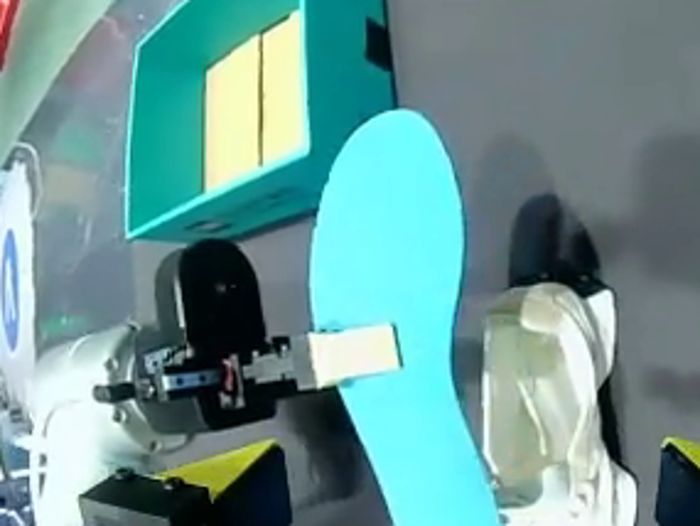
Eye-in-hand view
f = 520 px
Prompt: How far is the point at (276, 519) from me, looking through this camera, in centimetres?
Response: 10.4

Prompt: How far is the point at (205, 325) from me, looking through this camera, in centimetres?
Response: 29.5

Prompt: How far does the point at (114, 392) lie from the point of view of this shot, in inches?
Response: 11.0

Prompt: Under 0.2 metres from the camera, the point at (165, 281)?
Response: No

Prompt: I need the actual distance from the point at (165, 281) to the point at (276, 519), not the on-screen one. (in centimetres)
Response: 21.8

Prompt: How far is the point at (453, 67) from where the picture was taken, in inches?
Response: 19.9

